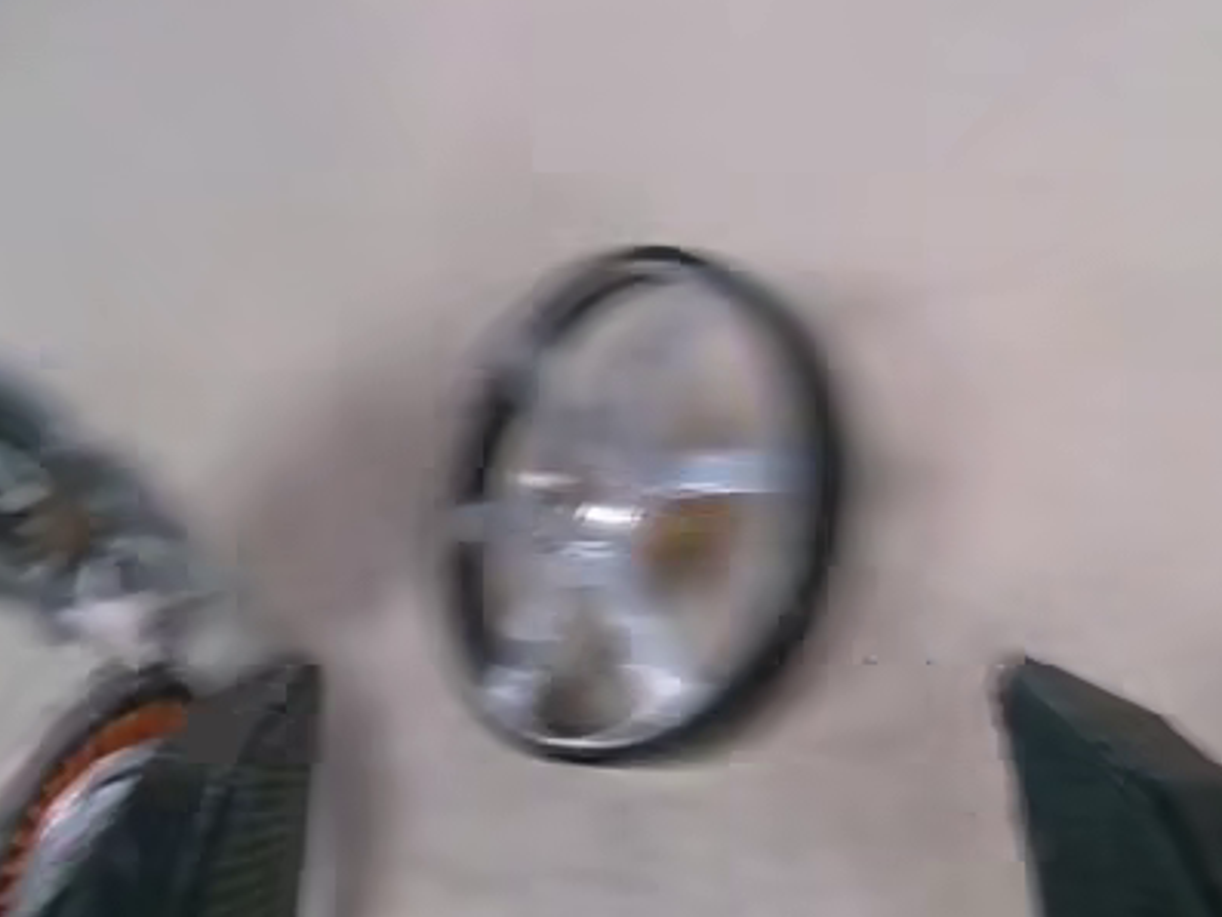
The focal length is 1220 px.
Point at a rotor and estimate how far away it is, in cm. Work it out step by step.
Pixel: (632, 503)
Edges: (629, 763), (658, 247)
Size in the image = √((658 - 629)² + (763 - 247)²) = 517 px
Actual size ≈ 7.8 cm
Distance = focal length × actual size / size in the image = 1220 × 7.8 / 517 = 18.4 cm
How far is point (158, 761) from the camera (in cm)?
8.2
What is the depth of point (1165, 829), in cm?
7.6
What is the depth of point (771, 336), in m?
0.18
